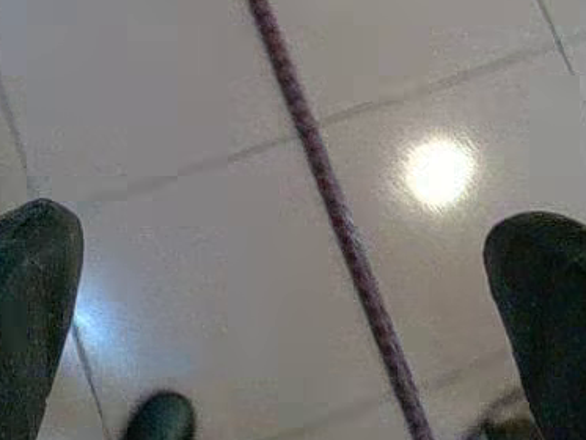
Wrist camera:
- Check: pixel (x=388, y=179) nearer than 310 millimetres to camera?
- No.
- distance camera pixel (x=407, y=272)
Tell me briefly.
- Looks like 696 millimetres.
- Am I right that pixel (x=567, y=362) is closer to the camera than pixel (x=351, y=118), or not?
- Yes.
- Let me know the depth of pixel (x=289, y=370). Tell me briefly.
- Somewhere near 679 millimetres.
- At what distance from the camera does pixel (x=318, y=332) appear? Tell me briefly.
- Approximately 688 millimetres.
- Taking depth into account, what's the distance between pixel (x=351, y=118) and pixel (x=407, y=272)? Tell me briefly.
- ~179 millimetres
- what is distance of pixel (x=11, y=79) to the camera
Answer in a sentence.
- It's about 674 millimetres away.
